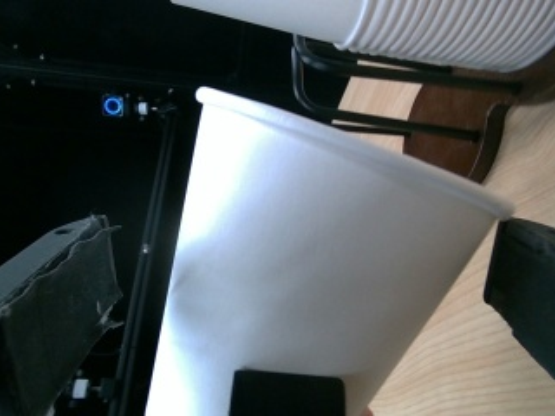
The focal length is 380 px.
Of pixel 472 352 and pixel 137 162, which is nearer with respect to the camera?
pixel 472 352

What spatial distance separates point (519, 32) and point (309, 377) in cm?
19.2

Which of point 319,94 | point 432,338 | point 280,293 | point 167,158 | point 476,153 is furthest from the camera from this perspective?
point 319,94

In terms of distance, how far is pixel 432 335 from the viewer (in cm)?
28.8

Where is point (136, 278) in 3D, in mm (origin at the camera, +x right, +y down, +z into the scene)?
(-398, 198, 1050)

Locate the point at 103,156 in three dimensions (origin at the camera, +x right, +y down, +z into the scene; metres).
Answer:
(-0.643, -0.189, 1.369)

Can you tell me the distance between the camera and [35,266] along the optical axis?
7.2 cm

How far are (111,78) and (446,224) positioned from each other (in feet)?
4.78

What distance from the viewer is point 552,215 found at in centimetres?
19.3

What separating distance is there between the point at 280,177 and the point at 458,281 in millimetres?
244

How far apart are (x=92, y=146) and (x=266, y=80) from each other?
27.07 inches

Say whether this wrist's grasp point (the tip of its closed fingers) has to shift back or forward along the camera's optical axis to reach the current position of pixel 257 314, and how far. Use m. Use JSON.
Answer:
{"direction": "back", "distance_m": 0.046}

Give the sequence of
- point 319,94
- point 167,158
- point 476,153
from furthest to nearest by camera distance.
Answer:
point 319,94
point 167,158
point 476,153

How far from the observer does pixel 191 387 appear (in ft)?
0.28

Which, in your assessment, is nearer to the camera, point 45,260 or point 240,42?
point 45,260

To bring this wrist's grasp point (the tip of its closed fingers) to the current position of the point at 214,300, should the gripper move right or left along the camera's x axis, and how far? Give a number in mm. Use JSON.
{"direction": "left", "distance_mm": 18}

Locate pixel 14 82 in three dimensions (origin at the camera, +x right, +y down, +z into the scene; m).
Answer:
(-0.917, -0.439, 1.282)

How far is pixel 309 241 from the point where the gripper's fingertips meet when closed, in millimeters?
51

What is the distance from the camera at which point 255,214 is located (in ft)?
0.21

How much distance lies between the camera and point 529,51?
7.43 inches

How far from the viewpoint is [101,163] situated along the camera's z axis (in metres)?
1.37

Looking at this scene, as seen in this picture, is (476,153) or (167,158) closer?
(476,153)

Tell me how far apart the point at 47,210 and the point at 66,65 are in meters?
0.53

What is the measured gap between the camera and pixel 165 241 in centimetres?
113.1

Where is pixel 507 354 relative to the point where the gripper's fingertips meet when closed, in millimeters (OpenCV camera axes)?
(123, 76, 101)

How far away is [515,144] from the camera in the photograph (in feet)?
0.72

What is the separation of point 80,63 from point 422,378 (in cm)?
148.4
